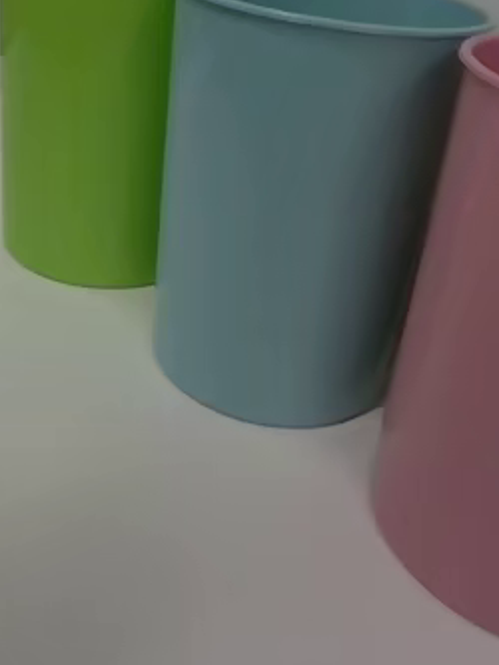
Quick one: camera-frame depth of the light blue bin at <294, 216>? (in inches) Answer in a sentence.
Looking through the camera, the light blue bin at <294, 216> is about 14.6in away.
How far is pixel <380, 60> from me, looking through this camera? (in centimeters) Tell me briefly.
Pixel <380, 60> sits 32.5cm from the camera.
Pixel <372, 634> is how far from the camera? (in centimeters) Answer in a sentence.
From where the picture was taken, pixel <372, 634> is about 34.4cm away.
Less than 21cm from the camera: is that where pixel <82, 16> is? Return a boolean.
false
